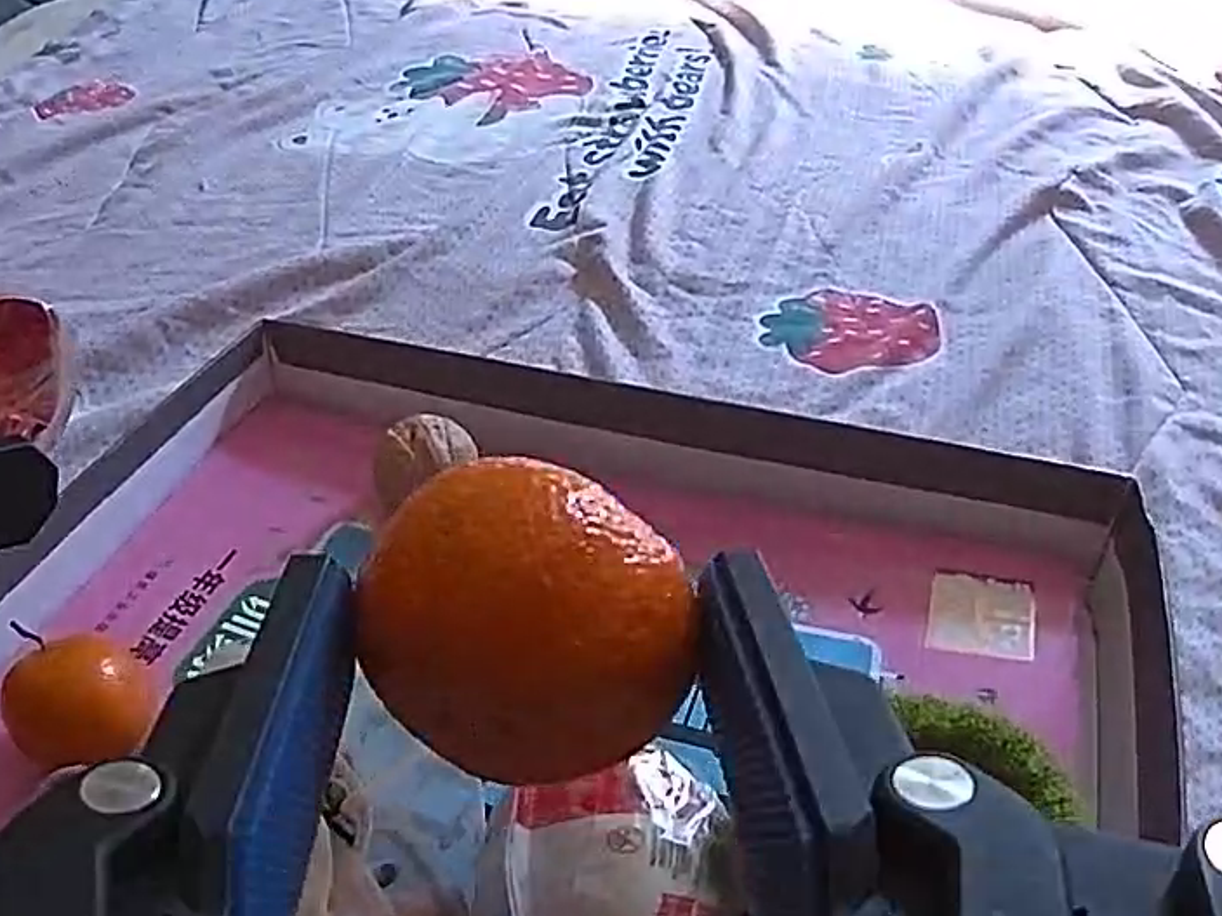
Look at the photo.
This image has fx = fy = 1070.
The real width of the orange at (x=525, y=616) is roughly 3.7 cm.
